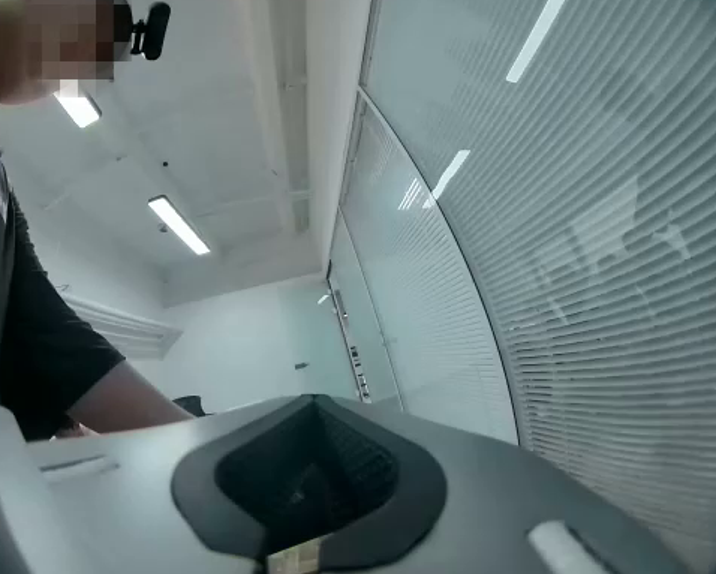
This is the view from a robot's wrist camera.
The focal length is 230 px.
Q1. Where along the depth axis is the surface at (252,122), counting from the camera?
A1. 210.6 centimeters

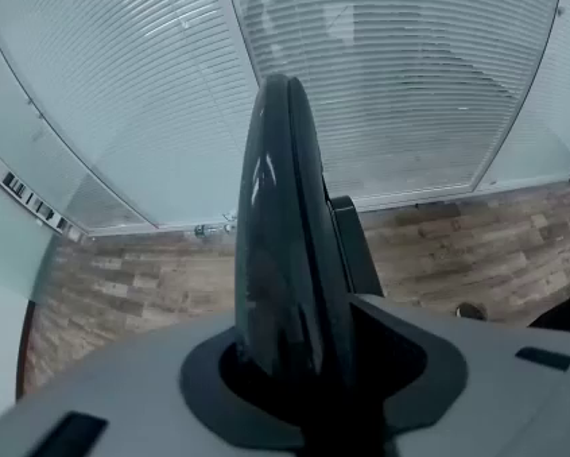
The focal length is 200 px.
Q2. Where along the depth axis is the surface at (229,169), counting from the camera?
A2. 97.8 centimeters

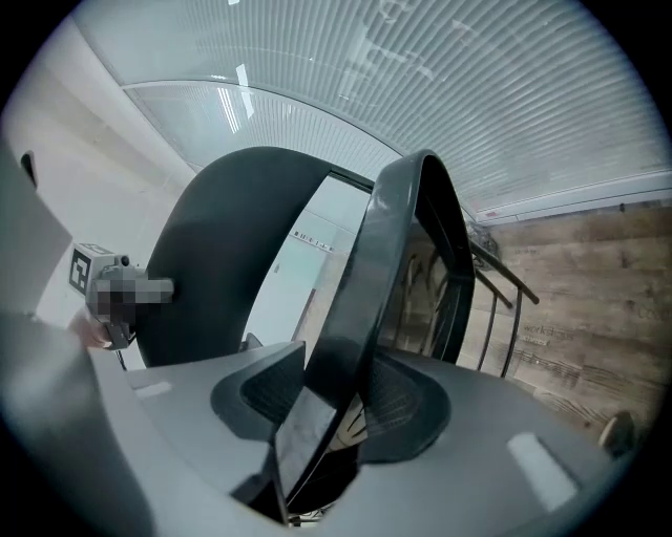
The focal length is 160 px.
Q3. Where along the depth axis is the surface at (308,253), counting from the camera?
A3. 405.8 centimeters

